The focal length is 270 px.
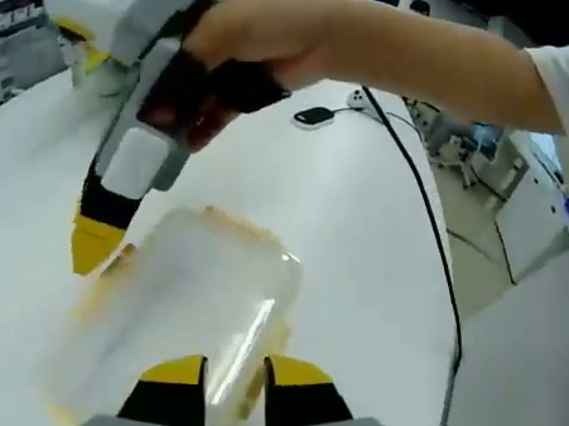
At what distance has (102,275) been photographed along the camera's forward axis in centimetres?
20.3

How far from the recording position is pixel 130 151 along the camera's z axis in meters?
0.093

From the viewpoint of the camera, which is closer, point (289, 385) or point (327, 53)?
point (289, 385)

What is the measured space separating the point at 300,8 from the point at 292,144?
34.2 centimetres

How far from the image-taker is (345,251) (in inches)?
11.61

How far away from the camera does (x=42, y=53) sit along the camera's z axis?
1213mm

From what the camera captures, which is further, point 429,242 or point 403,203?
point 403,203

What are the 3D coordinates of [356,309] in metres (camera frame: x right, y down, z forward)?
(0.074, 0.093, 0.246)

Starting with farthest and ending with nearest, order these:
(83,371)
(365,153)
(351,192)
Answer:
1. (365,153)
2. (351,192)
3. (83,371)

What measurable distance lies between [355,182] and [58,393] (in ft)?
1.462

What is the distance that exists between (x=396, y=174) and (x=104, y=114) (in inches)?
22.41

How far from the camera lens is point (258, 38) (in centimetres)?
9.9

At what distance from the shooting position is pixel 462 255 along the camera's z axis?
1.687m

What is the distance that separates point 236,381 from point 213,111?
0.639ft

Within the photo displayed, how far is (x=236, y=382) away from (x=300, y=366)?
108 mm

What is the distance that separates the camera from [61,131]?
0.351 meters

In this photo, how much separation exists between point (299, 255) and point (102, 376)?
0.221 meters

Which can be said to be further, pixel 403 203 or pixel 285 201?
pixel 403 203

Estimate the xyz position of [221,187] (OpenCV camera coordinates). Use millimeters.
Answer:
(-78, -33, 324)

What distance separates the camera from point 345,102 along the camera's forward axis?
0.670 metres

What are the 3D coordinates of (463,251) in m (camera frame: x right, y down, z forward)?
(1.417, 0.259, 1.717)

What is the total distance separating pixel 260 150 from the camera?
401 millimetres

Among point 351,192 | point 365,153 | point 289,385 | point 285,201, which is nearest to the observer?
point 289,385
